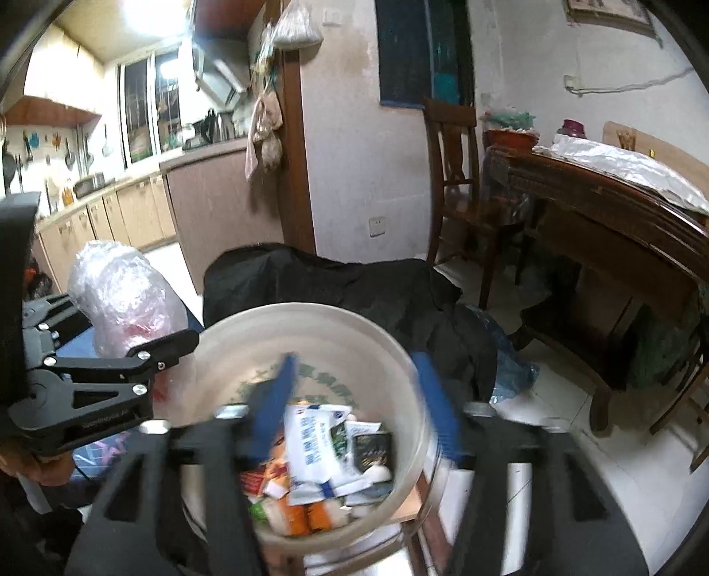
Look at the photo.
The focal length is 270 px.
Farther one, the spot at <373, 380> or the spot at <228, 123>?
The spot at <228, 123>.
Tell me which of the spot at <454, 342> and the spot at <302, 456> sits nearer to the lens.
The spot at <302, 456>.
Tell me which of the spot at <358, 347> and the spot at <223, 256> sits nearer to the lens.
The spot at <358, 347>.
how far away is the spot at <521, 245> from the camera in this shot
121.2 cm.
